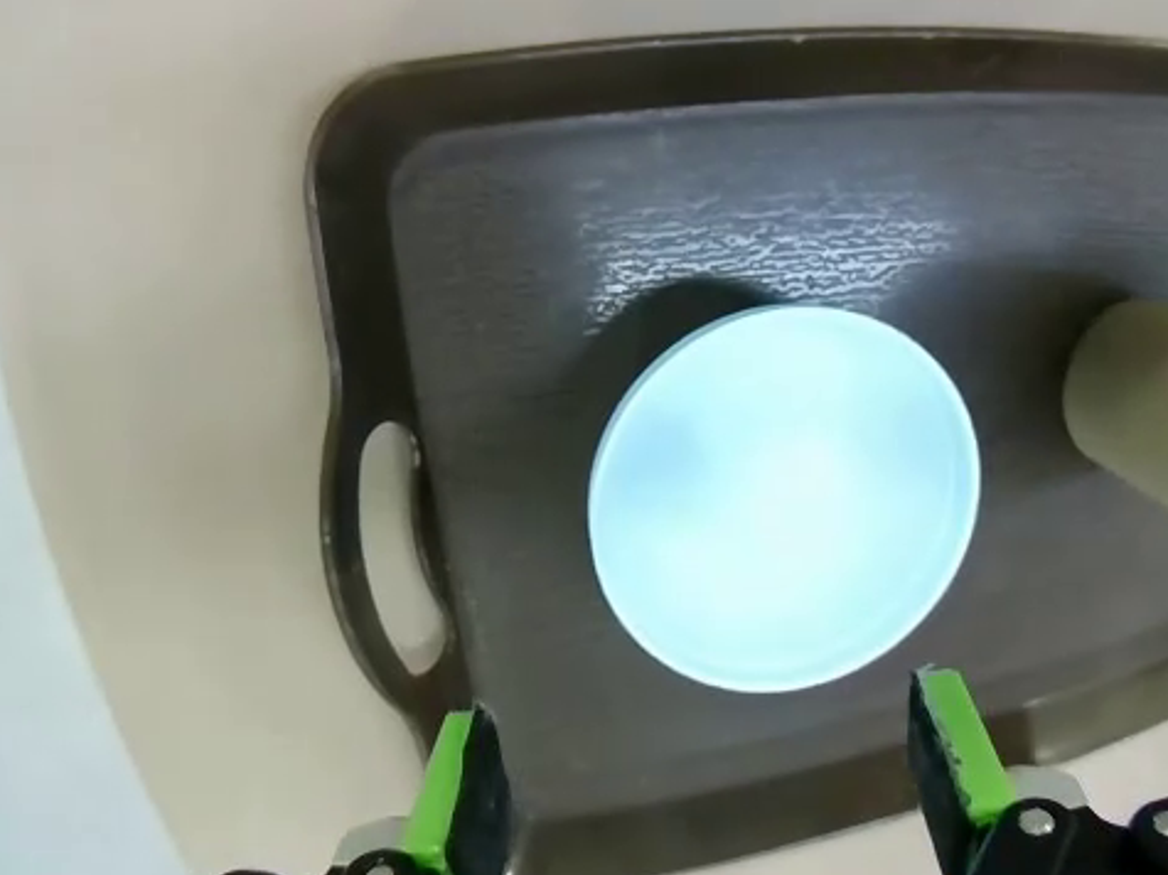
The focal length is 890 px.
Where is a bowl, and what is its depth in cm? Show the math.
Position in the image: (785, 500)
Edge pixels: (588, 498), (977, 498)
Size in pixels = 977 - 588 = 389 px
True size ≈ 12.2 cm
Distance from the camera = focal length × true size / size in pixels = 890 × 12.2 / 389 = 27.9 cm
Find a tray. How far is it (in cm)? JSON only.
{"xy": [468, 283], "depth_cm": 26.2}
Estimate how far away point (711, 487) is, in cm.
27.4
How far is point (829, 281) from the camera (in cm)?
29.8
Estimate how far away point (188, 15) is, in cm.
21.7
